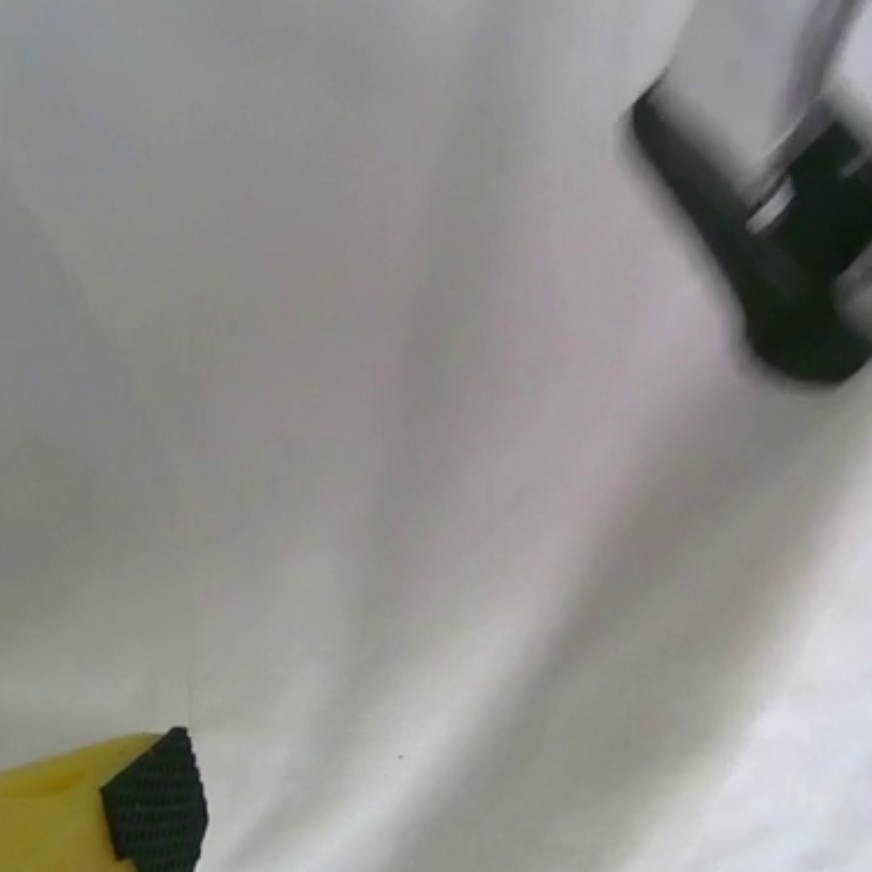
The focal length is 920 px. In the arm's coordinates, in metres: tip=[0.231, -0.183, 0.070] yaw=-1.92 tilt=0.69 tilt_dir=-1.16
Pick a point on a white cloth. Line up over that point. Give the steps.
White cloth: at (262, 378)
Where the gripper would land: (348, 663)
Error right in the picture ≈ -0.012 m
Error up in the picture ≈ 0.046 m
Picture right, in the arm's axes = (cos(yaw), sin(yaw)) = (cos(-1.92), sin(-1.92)) = (-0.342, -0.940)
Picture up, in the arm's axes = (-sin(yaw), cos(yaw)) = (0.940, -0.342)
Move = error right * picture right + error up * picture up = -0.012 * (-0.342, -0.940) + 0.046 * (0.940, -0.342) = (0.047, -0.004) m
Target = tip + move = (0.231, -0.183) + (0.047, -0.004) = (0.278, -0.187) m
Length of the move = sqrt(0.047^2 + (-0.004)^2) = 0.047 m
Lined up before moving (within 0.02 m)? 0.047 >= 0.02, so no
